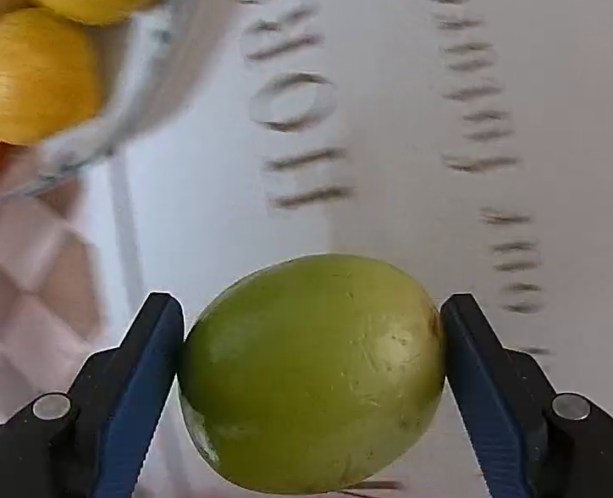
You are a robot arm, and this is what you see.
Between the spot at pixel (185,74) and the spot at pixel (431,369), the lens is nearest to the spot at pixel (431,369).
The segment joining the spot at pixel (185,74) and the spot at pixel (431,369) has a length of 0.15 m.
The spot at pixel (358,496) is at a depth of 0.18 m.
